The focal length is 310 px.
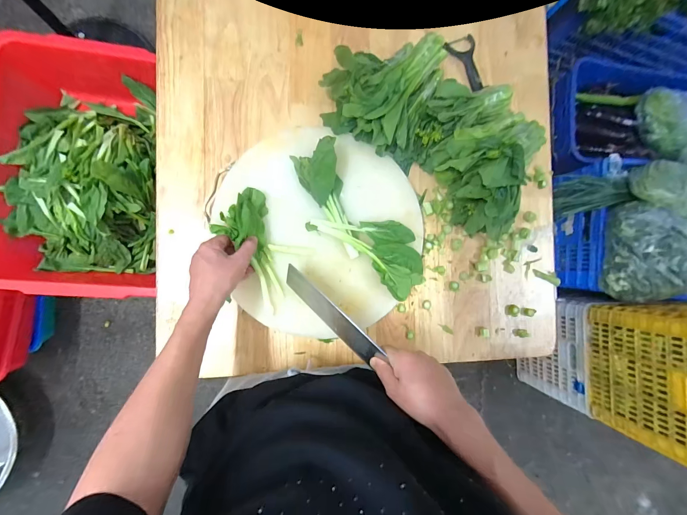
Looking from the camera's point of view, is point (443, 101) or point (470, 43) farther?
point (470, 43)

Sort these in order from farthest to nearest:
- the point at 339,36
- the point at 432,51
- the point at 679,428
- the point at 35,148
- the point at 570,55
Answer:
the point at 570,55, the point at 679,428, the point at 35,148, the point at 339,36, the point at 432,51

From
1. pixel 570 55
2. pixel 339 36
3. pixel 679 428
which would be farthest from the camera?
pixel 570 55

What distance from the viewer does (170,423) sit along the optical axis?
1.058ft

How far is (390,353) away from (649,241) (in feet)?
3.509

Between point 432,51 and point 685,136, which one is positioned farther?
point 685,136

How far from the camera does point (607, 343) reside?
1.018 meters

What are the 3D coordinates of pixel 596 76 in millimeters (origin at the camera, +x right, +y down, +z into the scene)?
(1060, -758, 1285)

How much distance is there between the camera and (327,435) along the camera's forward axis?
13.07 inches

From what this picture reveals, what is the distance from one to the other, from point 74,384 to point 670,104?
263.4cm

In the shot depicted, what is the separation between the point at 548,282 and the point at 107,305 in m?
1.468

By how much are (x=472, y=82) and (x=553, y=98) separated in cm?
100.7

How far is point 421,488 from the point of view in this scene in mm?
261

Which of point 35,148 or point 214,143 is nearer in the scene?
point 214,143

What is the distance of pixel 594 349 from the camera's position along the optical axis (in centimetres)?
106.5

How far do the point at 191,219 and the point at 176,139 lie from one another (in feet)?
0.486

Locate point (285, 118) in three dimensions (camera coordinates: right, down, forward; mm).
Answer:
(-110, -266, 585)

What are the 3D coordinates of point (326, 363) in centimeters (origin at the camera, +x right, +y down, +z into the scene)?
(-3.1, 19.8, 57.2)

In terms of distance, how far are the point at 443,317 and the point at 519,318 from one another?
0.162 metres

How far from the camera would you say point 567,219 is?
3.885 ft

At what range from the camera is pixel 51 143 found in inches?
27.28

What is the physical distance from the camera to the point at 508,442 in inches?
53.97

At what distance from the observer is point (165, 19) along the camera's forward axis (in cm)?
56.0
